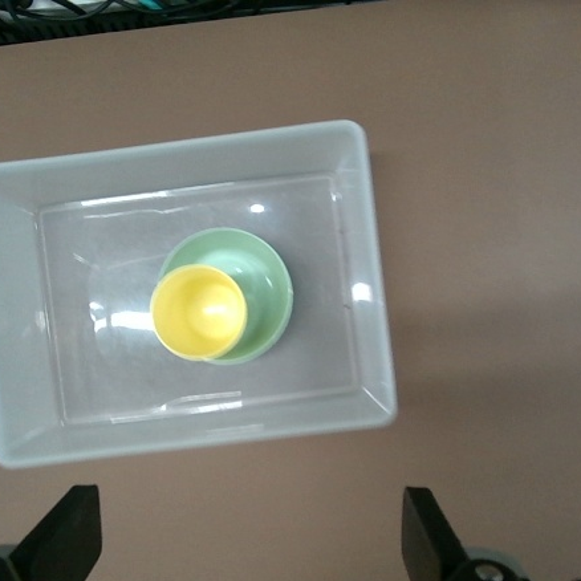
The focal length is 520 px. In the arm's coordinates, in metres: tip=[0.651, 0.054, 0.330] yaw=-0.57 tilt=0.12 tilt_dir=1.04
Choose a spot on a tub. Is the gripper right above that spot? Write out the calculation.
Tub: pixel (12, 333)
Going straight down, the gripper lands at: (276, 399)
Gap right in the image ≈ -0.226 m
Gap up in the image ≈ 0.068 m
Image right, in the arm's axes = (cos(yaw), sin(yaw)) = (cos(-0.57), sin(-0.57)) = (0.842, -0.540)
Image up, in the arm's axes = (-sin(yaw), cos(yaw)) = (0.540, 0.842)
Move = gap right · image right + gap up · image up = -0.226 · (0.842, -0.540) + 0.068 · (0.540, 0.842) = (-0.154, 0.179) m
New position = tip + move = (0.651, 0.054) + (-0.154, 0.179) = (0.497, 0.233) m
Distance to move = √((-0.154)² + 0.179²) = 0.236 m
Lined up (within 0.02 m)? 0.236 ≥ 0.02, so no
